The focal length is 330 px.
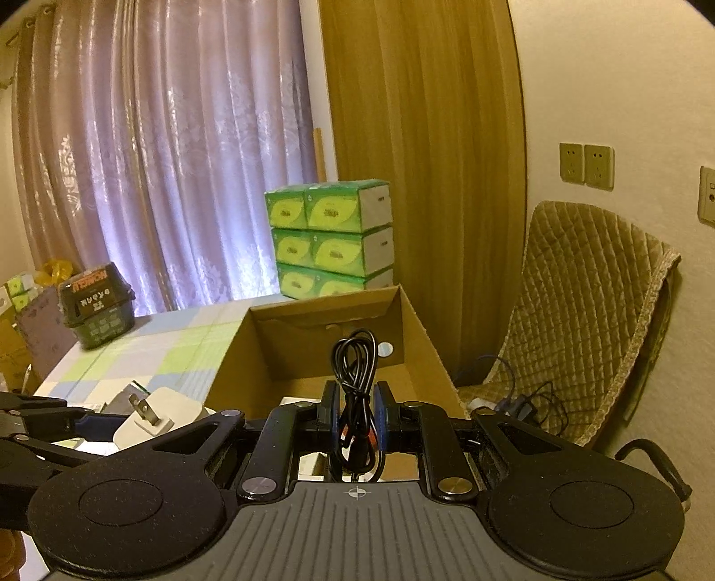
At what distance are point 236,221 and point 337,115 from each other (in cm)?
101.7

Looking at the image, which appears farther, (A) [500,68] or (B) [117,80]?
(B) [117,80]

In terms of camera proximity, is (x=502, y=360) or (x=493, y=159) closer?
(x=493, y=159)

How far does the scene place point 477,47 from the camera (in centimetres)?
59.6

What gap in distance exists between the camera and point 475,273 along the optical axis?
2.837ft

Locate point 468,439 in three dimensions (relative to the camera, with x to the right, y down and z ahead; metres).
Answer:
(0.031, 0.035, 0.083)

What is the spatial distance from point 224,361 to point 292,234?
1.322 feet

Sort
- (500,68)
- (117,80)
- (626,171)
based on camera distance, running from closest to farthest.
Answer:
(626,171), (500,68), (117,80)

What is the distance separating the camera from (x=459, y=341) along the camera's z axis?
3.106ft

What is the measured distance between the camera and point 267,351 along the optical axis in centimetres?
46.6

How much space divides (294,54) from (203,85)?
450 millimetres

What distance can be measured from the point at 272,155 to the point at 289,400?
51.18 inches

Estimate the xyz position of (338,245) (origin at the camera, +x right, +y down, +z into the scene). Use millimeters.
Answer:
(-32, -118, 600)

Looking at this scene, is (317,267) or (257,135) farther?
(257,135)

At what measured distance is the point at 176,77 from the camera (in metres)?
1.121

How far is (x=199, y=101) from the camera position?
47.95 inches

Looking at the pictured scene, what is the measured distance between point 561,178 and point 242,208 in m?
1.329

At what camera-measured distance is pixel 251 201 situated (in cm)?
146.2

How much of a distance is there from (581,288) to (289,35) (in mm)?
1524

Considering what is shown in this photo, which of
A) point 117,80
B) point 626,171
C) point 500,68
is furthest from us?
point 117,80

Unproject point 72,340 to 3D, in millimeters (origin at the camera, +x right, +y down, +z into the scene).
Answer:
(-1393, 151, 1194)

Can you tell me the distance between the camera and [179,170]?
131.8cm

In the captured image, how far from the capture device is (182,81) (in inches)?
44.89
